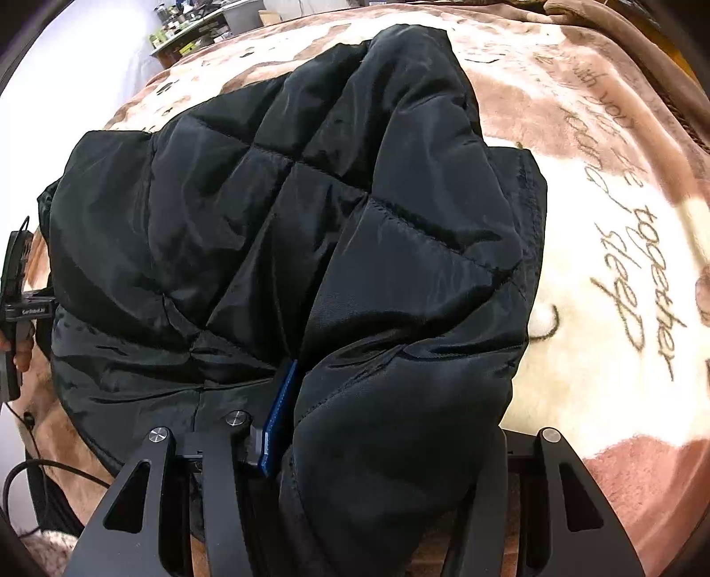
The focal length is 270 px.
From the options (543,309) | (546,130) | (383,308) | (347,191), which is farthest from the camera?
(546,130)

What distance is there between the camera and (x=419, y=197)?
9.0 cm

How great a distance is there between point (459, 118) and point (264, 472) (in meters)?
0.138

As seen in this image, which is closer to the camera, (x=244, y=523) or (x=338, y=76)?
(x=244, y=523)

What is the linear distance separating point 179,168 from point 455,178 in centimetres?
14.2

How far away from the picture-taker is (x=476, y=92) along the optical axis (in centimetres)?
22.4

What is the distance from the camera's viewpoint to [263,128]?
0.112m

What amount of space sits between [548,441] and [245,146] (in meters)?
0.173

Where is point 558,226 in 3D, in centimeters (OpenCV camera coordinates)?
(15.5, -5.7, 16.0)

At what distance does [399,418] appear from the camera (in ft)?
0.203

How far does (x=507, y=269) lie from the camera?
0.079 m

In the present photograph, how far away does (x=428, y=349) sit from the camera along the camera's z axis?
0.076 m

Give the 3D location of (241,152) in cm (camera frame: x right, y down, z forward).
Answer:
(-5.7, -7.6, 11.6)

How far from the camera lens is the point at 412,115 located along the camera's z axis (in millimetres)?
91

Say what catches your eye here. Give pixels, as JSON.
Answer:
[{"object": "fleece blanket", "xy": [621, 275]}]

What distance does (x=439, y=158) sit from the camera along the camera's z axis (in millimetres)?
86

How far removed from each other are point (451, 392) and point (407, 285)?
1.41 inches

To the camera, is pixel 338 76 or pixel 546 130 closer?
pixel 338 76
